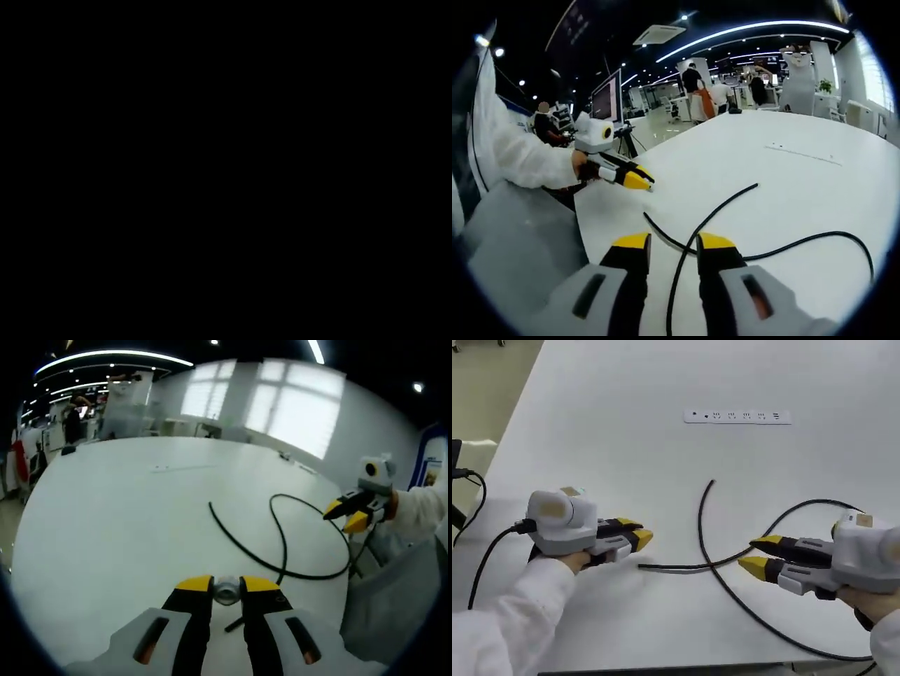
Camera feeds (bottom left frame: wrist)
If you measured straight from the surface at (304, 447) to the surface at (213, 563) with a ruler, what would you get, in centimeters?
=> 243.0 cm
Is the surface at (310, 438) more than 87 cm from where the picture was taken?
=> yes
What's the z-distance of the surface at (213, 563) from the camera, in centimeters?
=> 20.3 cm
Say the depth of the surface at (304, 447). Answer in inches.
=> 77.9 in
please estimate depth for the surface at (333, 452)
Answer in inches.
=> 67.0 in
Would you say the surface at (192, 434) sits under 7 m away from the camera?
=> yes
